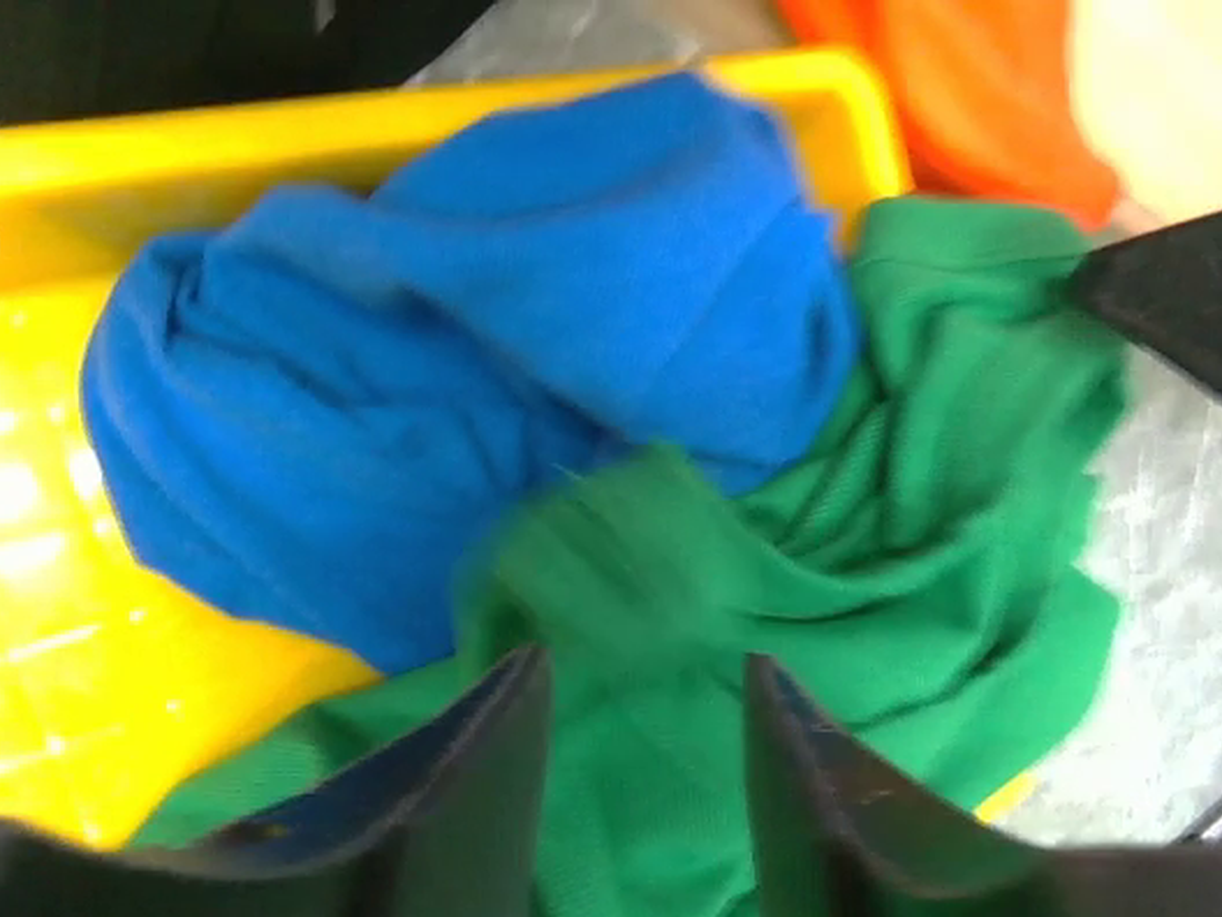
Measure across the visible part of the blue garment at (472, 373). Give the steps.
Actual size ≈ 19.3 cm
Edge pixels: (124, 523), (826, 222)
Size in pixels = sqrt((826 - 124)^2 + (523 - 222)^2) = 764 px
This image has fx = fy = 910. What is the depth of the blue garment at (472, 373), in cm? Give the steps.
Distance from the camera = focal length * actual size / size in pixels = 910 * 19.3 / 764 = 23.0 cm
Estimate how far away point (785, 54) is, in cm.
26.1
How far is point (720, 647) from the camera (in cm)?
20.8
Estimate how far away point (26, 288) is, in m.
0.219
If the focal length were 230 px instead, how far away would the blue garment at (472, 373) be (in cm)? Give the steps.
Distance from the camera = focal length * actual size / size in pixels = 230 * 19.3 / 764 = 5.8 cm
